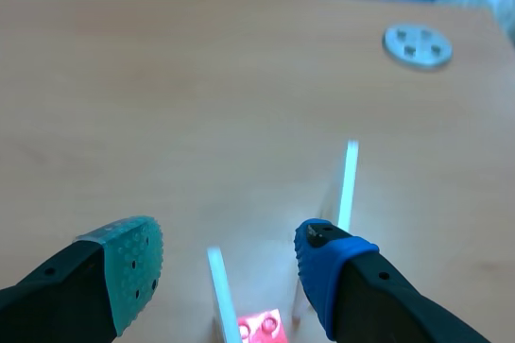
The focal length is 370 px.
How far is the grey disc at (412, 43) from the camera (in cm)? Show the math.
Physical size ≈ 8.3 cm
Edge pixels: (384, 36), (452, 55)
Size in pixels = sqrt((452 - 384)^2 + (55 - 36)^2) = 71 px
Depth = focal length * physical size / size in pixels = 370 * 8.3 / 71 = 43.3 cm
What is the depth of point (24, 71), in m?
0.35
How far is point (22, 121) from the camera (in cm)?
31.8
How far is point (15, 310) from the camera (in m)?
0.06
